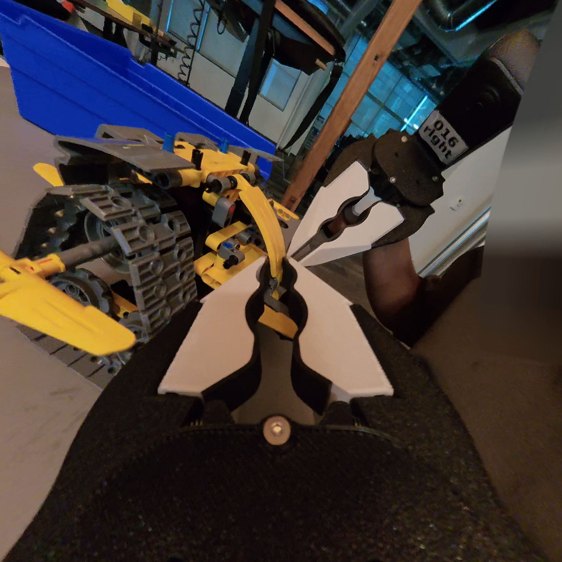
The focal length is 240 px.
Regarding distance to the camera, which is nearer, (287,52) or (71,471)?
(71,471)

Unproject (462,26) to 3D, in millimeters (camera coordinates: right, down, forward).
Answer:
(2041, -2856, 2649)

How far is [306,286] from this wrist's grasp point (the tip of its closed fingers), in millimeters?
51

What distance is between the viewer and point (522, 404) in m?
0.17

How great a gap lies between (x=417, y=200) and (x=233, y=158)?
153mm

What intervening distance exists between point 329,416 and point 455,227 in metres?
3.36

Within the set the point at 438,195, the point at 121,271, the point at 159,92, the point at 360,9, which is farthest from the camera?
the point at 360,9

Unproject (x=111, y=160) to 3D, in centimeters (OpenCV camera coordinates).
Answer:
(-7.1, -5.1, 9.9)

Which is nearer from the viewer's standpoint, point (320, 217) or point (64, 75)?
point (320, 217)

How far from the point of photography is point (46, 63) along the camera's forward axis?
0.792 ft

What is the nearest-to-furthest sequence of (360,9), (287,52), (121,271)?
1. (121,271)
2. (287,52)
3. (360,9)

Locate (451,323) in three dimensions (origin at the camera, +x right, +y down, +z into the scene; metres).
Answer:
(0.175, 0.043, 0.242)

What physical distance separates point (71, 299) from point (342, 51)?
162.3 cm

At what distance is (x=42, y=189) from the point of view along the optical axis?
219 mm

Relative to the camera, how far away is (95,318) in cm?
7.8

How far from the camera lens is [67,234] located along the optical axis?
0.10 m

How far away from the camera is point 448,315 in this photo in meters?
0.25

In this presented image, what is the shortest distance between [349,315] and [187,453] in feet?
0.21

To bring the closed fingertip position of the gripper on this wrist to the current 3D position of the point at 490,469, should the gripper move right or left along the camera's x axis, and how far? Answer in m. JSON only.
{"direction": "right", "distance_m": 0.146}

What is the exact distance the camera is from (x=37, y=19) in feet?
0.85

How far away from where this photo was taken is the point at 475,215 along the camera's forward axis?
2.58 m

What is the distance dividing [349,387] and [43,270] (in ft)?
0.34

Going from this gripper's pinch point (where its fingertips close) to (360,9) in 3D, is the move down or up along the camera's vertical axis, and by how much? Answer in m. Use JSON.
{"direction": "up", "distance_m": 3.959}

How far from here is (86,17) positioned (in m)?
3.51

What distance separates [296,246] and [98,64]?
0.28 metres

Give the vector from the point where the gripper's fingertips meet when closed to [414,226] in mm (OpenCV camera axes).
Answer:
(111, -31, 44)

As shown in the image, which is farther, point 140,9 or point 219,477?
point 140,9
